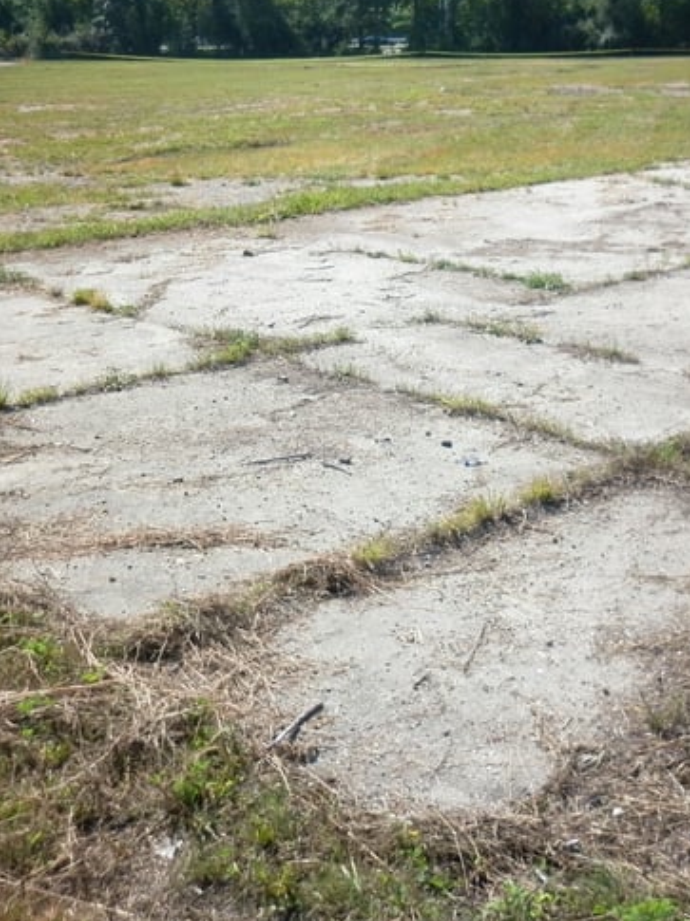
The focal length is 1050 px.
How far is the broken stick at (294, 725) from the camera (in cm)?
280.1
